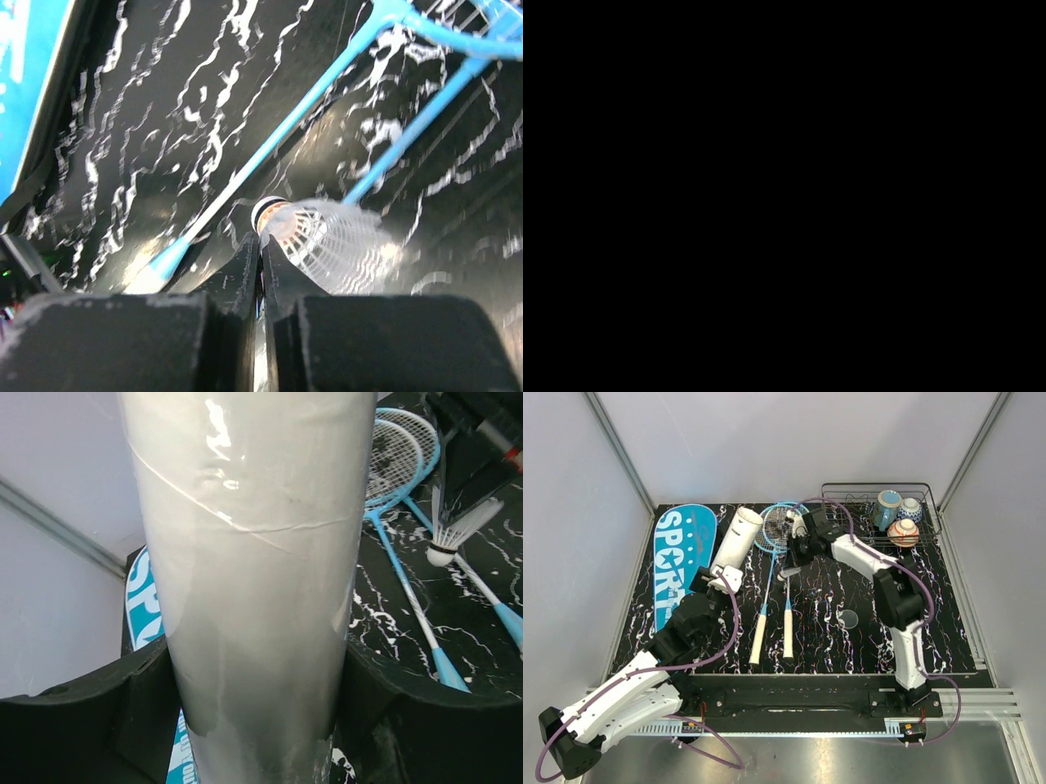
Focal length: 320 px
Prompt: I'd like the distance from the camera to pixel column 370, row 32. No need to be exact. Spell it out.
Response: one hundred sixty-nine millimetres

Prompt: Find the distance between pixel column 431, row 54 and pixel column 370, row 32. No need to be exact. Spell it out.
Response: thirty-seven millimetres

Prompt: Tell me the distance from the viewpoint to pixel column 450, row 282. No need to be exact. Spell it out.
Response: one hundred eighty-eight millimetres

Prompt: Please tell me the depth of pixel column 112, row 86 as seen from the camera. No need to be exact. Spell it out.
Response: three hundred one millimetres

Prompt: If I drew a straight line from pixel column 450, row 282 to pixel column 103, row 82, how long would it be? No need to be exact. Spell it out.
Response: three hundred thirty-two millimetres

